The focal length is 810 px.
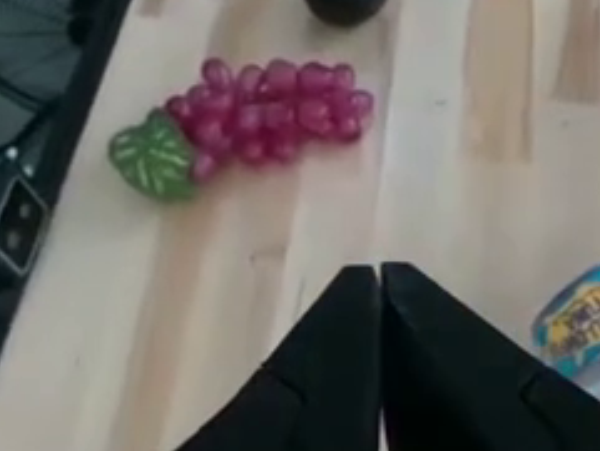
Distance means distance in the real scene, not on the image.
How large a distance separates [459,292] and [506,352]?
36.2 centimetres

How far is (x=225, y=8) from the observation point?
21.56 inches

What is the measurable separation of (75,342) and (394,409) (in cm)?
36.7

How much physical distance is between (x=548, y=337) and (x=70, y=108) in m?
0.32

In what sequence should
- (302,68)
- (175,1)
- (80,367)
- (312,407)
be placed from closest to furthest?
(312,407) → (80,367) → (302,68) → (175,1)

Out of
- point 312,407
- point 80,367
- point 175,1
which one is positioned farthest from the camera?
point 175,1

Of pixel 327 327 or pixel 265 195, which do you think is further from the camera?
pixel 265 195

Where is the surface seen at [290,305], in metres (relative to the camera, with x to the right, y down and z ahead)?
(-0.005, 0.042, 0.439)

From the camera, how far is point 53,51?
52.49 inches

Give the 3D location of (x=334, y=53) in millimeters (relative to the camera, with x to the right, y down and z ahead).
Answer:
(23, -112, 522)

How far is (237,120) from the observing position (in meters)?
0.45

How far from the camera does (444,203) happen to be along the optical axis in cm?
46.3

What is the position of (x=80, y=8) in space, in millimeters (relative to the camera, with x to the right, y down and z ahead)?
(-348, -345, 1273)

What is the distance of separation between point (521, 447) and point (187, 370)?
374 mm

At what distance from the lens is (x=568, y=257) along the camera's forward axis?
0.44 m

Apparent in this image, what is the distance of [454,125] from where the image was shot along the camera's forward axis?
488 millimetres

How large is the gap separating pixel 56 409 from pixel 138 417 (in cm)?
4.3

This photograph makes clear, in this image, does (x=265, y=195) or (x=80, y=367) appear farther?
(x=265, y=195)

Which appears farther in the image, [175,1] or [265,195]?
[175,1]

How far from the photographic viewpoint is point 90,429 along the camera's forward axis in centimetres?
41.4

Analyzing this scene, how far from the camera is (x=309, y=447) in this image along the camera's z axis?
63 millimetres

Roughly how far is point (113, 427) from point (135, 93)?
0.697 ft

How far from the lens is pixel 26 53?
1349 mm
